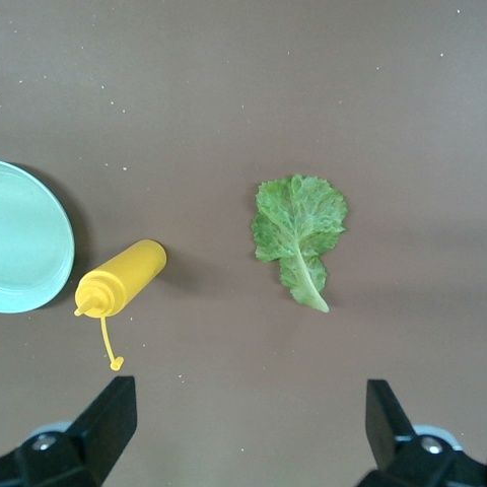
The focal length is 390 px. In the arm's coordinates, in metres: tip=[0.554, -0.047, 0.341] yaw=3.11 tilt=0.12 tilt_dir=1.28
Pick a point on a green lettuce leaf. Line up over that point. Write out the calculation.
Green lettuce leaf: at (296, 225)
Spot straight below the gripper: (277, 231)
Offset right in the picture: about 0.024 m
Offset up in the picture: about 0.009 m
Picture right, in the arm's axes = (cos(yaw), sin(yaw)) = (cos(3.11), sin(3.11)) = (-1.000, 0.032)
Picture up, in the arm's axes = (-sin(yaw), cos(yaw)) = (-0.032, -1.000)
Move = offset right * picture right + offset up * picture up = 0.024 * (-1.000, 0.032) + 0.009 * (-0.032, -1.000) = (-0.024, -0.008) m
Goal = tip + move = (0.554, -0.047) + (-0.024, -0.008) = (0.530, -0.055) m
Length of the move = sqrt((-0.024)^2 + (-0.008)^2) = 0.025 m
Already lined up (within 0.02 m)? 0.025 >= 0.02, so no
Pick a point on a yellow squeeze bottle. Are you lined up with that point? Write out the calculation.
Yellow squeeze bottle: at (112, 284)
Spot straight below the gripper: (277, 231)
Offset right in the picture: about -0.152 m
Offset up in the picture: about -0.024 m
Picture right, in the arm's axes = (cos(yaw), sin(yaw)) = (cos(3.11), sin(3.11)) = (-1.000, 0.032)
Picture up, in the arm's axes = (-sin(yaw), cos(yaw)) = (-0.032, -1.000)
Move = offset right * picture right + offset up * picture up = -0.152 * (-1.000, 0.032) + (-0.024) * (-0.032, -1.000) = (0.153, 0.019) m
Goal = tip + move = (0.554, -0.047) + (0.153, 0.019) = (0.707, -0.028) m
Length of the move = sqrt(0.153^2 + 0.019^2) = 0.154 m
Lined up (within 0.02 m)? 0.154 >= 0.02, so no
